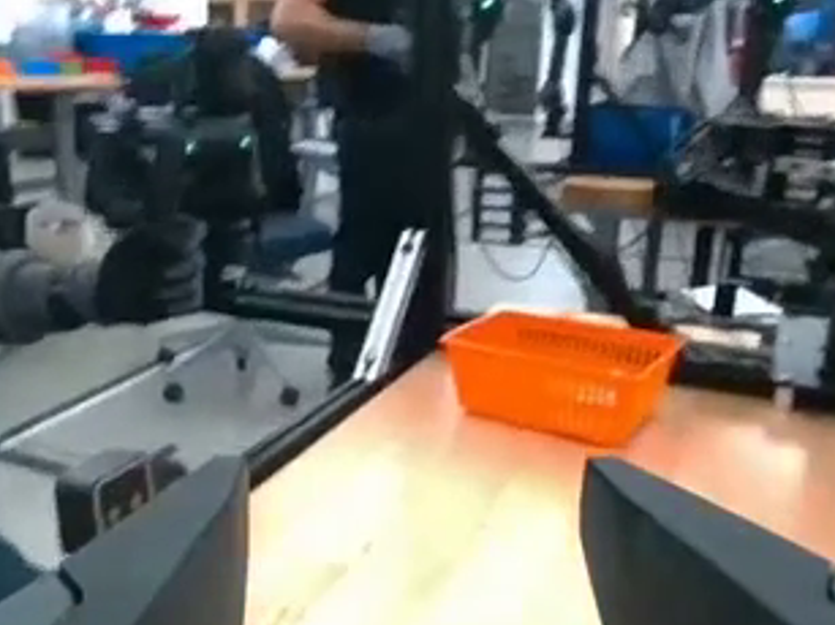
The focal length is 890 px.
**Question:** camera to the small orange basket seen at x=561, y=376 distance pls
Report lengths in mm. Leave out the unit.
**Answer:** 618

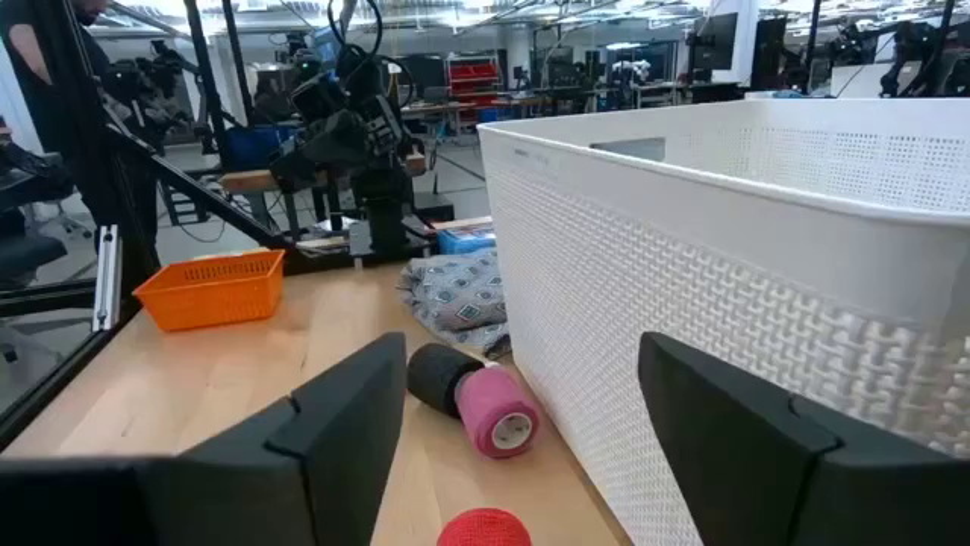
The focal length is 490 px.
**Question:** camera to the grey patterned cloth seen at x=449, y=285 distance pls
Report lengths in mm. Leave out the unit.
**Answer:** 514

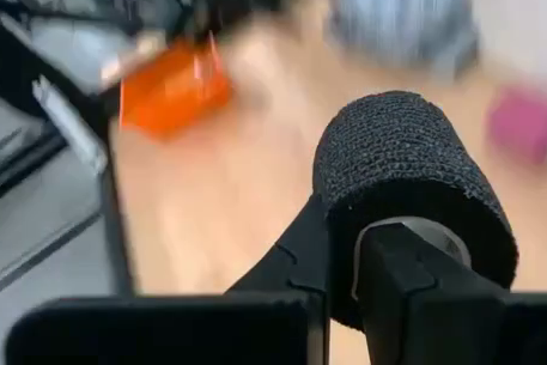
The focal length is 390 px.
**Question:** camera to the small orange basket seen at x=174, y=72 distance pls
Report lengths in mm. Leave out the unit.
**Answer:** 578

